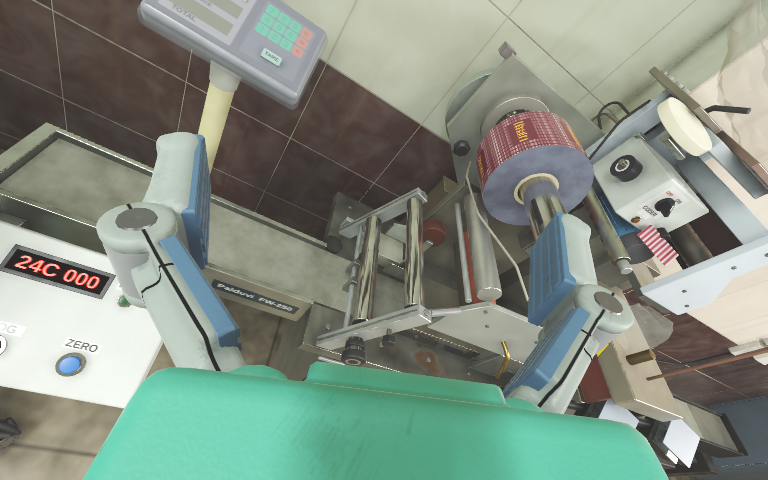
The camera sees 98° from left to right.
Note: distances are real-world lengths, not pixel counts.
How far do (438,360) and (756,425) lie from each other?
9.624ft

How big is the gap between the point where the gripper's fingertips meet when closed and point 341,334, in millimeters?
632

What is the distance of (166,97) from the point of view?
108.0cm

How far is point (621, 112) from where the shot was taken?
1000 mm

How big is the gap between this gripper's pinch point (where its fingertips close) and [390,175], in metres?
1.158

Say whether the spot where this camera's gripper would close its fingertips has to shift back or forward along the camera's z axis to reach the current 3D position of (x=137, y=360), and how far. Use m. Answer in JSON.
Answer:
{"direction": "forward", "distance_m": 0.407}

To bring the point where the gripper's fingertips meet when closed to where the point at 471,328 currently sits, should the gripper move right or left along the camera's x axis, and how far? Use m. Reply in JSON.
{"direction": "right", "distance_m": 0.204}

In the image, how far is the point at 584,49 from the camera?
90.0 centimetres

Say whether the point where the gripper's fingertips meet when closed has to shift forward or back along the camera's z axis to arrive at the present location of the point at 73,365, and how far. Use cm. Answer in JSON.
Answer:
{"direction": "forward", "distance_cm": 36.1}

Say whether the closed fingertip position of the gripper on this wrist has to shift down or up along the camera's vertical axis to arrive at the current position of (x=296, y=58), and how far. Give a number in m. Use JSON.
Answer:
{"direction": "up", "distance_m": 0.377}

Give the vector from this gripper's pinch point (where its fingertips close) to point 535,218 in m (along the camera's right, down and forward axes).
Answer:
(0.308, -0.029, 0.552)

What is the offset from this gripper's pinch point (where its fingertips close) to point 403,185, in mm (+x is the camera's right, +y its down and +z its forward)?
(75, -197, 1167)

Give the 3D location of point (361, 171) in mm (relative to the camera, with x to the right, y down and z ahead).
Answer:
(-85, -259, 1255)

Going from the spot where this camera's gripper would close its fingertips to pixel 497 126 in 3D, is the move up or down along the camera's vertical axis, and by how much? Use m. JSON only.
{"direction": "up", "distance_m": 0.256}

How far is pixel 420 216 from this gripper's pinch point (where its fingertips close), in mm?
681

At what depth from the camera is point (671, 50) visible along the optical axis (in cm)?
88.9

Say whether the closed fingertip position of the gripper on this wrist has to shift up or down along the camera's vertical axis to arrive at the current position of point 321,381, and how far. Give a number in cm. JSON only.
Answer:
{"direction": "down", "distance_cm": 3.5}

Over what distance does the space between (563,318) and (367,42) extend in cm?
101.1

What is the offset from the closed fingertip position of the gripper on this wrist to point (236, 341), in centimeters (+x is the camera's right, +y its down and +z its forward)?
(-3.0, 3.5, -6.1)
